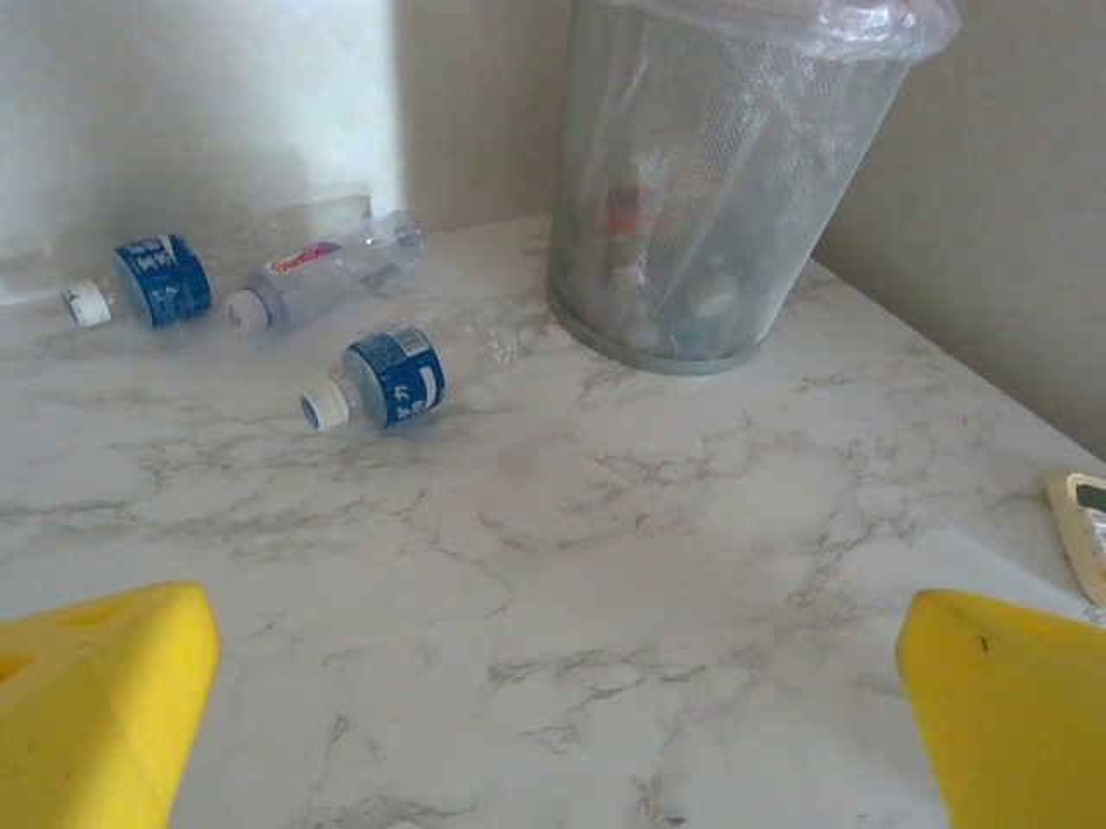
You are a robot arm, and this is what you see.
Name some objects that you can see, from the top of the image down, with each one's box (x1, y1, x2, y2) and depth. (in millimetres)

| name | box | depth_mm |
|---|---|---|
| metal mesh trash can | [548, 0, 959, 375] | 441 |
| clear plastic bottle | [55, 195, 368, 328] | 496 |
| clear plastic bottle | [223, 211, 425, 337] | 515 |
| clear plastic bottle | [301, 299, 520, 432] | 452 |

